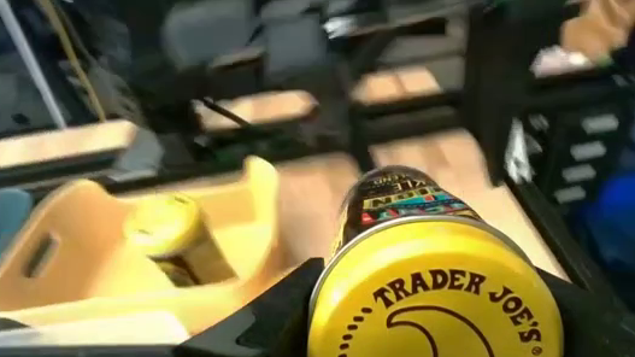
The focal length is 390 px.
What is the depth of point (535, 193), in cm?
41.4
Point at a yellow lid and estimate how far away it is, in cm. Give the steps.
Position in the image: (435, 333)
Endpoints: (311, 321), (560, 321)
Size in pixels = 560 - 311 = 249 px
True size ≈ 4.5 cm
Depth = focal length · true size / size in pixels = 390 · 4.5 / 249 = 7.0 cm
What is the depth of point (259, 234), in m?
0.404
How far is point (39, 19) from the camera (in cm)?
164.4
